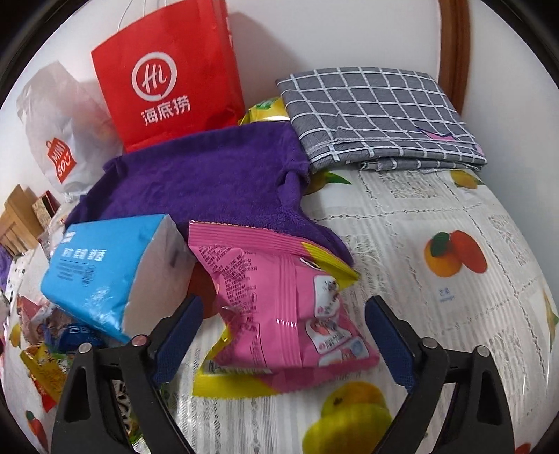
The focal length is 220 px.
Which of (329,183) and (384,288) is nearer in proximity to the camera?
(384,288)

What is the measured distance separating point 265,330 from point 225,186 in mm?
194

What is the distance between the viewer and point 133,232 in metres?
0.121

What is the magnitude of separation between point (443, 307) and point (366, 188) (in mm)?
146

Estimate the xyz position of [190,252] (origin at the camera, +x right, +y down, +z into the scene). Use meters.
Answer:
(-0.077, 0.012, 0.164)

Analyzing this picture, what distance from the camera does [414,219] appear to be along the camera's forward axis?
0.600 feet

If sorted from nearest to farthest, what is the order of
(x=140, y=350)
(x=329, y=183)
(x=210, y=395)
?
(x=140, y=350)
(x=210, y=395)
(x=329, y=183)

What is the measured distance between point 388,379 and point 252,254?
113mm

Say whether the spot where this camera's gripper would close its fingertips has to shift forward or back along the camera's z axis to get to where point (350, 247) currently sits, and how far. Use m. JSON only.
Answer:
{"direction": "forward", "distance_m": 0.040}

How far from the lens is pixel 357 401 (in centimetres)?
9.5

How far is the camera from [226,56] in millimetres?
227

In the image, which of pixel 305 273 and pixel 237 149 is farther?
pixel 237 149

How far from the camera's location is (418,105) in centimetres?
27.6

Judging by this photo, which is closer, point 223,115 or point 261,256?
point 261,256

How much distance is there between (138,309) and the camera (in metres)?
0.099

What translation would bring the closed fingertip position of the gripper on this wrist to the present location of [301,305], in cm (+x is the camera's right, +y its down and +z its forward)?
(0.6, -0.9, -4.5)

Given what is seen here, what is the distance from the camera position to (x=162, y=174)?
0.932ft

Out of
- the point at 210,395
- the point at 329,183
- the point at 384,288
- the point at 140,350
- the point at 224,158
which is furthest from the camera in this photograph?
the point at 224,158

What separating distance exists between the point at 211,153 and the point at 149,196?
0.113 meters

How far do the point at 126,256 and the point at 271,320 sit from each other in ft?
0.321

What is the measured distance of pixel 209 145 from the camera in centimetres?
29.7

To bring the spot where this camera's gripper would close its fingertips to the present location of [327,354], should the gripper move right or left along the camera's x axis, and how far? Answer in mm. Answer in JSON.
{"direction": "right", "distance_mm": 19}

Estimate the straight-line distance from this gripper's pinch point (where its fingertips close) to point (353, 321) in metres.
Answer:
0.049

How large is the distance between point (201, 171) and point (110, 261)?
0.194m

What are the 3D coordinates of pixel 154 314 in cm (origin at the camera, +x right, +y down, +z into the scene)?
(-8.2, 4.9, 11.2)

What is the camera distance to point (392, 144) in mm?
223

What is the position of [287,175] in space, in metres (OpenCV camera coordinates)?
(0.003, -0.057, 0.189)
